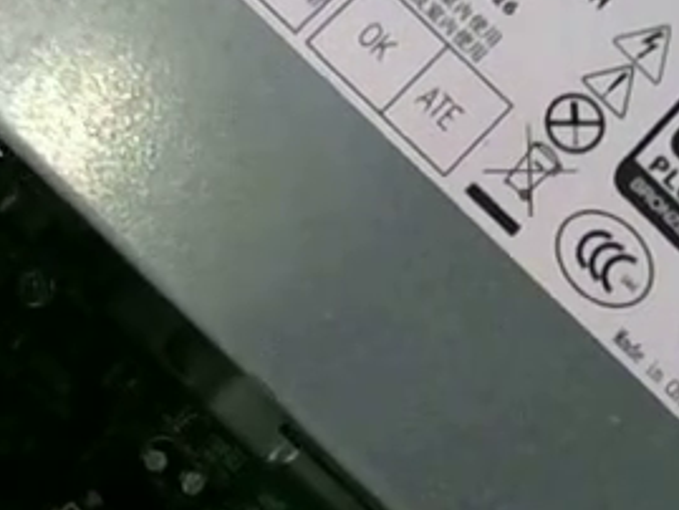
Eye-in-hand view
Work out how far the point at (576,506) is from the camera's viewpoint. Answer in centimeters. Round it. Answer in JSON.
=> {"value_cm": 7}
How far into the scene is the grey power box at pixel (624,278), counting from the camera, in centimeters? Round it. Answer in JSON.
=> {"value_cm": 7}
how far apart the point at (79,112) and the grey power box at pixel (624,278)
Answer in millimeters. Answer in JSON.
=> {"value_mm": 40}
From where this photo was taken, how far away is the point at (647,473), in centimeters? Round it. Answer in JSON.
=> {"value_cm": 7}
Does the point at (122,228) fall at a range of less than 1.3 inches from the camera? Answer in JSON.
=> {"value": false}
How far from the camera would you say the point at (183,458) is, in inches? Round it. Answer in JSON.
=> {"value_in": 8}
